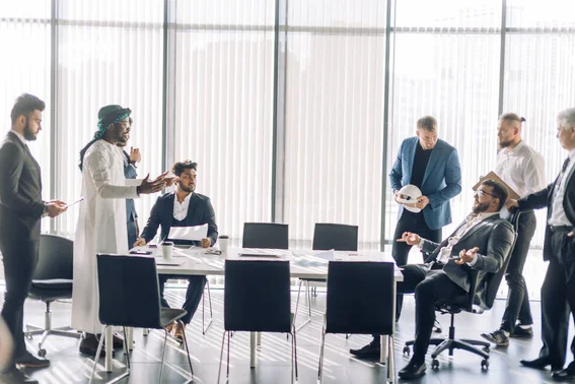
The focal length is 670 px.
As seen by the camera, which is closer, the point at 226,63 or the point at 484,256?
the point at 484,256

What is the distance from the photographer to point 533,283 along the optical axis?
293 inches

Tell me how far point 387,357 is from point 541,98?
12.4ft

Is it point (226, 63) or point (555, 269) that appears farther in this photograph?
point (226, 63)

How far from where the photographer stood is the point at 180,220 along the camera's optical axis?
5.77 m

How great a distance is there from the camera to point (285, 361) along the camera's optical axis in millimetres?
5028

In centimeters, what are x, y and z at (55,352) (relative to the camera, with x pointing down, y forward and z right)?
(122, 512, -177)

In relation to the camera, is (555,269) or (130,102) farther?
(130,102)

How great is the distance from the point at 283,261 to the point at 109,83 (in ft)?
13.9

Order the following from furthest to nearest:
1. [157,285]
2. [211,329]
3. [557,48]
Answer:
[557,48] > [211,329] > [157,285]

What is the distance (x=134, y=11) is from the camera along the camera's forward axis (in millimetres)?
7317

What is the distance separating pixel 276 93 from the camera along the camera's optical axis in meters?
7.39

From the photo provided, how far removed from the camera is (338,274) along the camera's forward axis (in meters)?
4.07

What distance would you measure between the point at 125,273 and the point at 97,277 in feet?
1.56

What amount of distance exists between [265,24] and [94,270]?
3624 millimetres

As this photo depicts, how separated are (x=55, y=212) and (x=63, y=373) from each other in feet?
3.68

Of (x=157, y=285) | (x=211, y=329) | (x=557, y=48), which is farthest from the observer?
(x=557, y=48)

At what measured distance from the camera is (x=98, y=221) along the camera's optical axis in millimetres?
4826

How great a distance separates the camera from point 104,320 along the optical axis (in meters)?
4.19

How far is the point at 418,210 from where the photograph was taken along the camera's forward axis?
5.91 metres

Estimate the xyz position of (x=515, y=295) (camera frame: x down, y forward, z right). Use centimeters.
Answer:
(85, 558, 189)

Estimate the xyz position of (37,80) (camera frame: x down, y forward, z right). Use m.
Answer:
(-1.22, 7.38, -2.75)

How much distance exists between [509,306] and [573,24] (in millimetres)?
3384
